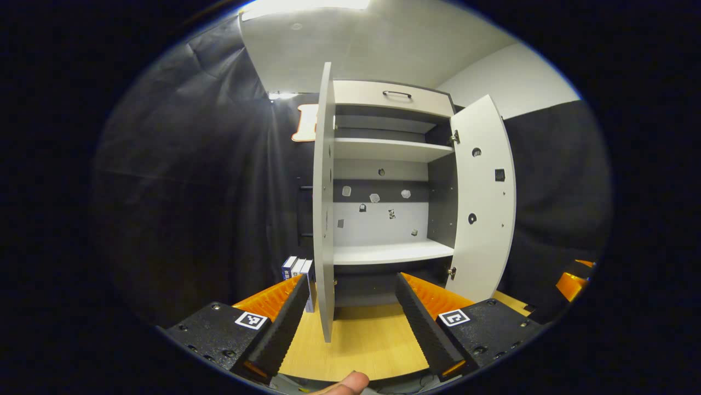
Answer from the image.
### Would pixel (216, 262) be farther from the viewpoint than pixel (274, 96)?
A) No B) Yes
A)

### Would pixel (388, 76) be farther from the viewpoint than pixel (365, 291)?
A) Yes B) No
A)

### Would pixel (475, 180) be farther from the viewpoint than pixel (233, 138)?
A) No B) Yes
A)

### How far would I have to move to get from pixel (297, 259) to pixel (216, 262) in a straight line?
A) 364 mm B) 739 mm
A)

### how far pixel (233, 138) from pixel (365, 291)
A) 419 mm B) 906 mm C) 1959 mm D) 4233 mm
B)

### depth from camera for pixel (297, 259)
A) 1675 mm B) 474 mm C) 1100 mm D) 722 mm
D)

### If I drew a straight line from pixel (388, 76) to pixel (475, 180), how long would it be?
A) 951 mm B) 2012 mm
B)

